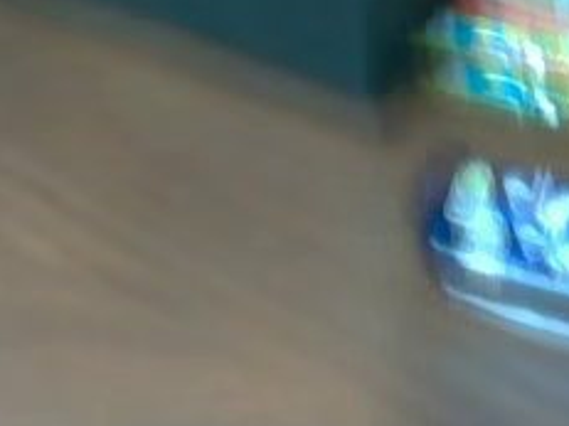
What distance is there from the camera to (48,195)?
0.953ft

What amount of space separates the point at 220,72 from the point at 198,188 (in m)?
0.057

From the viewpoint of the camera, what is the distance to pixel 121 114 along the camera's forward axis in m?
0.308

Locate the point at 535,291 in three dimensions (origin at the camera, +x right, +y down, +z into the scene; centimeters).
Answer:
(7.2, 2.2, 22.7)

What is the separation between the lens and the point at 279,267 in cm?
26.2

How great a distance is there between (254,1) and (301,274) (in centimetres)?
8.7

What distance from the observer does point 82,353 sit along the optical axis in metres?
0.253

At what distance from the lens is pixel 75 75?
12.74 inches

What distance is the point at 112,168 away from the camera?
0.293m

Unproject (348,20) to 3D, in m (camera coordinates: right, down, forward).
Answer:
(0.019, -0.058, 0.235)

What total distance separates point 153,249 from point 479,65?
0.131 m

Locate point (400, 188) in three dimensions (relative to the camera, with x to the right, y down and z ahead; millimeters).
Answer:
(40, -9, 273)

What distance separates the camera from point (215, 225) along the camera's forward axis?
274mm

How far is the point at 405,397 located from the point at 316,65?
107 mm

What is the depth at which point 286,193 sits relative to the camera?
27.8 cm

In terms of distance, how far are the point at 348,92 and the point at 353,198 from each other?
3.8 centimetres

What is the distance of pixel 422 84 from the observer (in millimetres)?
297

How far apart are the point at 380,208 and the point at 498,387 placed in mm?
71
